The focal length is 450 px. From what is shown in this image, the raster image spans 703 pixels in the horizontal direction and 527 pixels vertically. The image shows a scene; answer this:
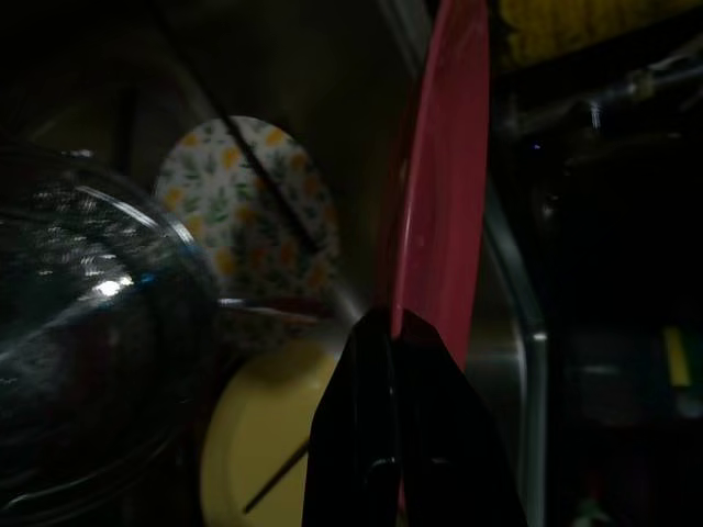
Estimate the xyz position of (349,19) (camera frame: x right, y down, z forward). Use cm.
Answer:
(-0.1, -15.9, 29.9)

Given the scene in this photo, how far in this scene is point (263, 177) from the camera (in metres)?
0.371

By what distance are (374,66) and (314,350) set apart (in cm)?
28.4

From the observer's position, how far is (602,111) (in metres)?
0.348

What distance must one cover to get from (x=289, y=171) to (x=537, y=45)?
0.704ft

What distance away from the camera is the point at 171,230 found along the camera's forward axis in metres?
0.219

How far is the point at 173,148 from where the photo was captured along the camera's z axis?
0.312 meters

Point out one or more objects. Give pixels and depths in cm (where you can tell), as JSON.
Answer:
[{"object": "yellow plate", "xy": [258, 450]}, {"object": "floral patterned plate", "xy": [247, 209], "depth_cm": 35.8}]

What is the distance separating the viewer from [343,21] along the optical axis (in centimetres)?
30.1

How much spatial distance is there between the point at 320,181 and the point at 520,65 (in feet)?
0.632

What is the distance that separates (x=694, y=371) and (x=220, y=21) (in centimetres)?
61.2

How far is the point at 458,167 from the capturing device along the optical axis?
216 mm

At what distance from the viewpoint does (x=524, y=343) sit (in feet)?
1.530

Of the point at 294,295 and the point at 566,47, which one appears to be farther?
the point at 294,295

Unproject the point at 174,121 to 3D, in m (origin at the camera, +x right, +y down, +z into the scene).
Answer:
(-0.124, -0.095, 0.313)

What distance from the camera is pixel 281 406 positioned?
419mm

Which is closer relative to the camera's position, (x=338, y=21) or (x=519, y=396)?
(x=338, y=21)
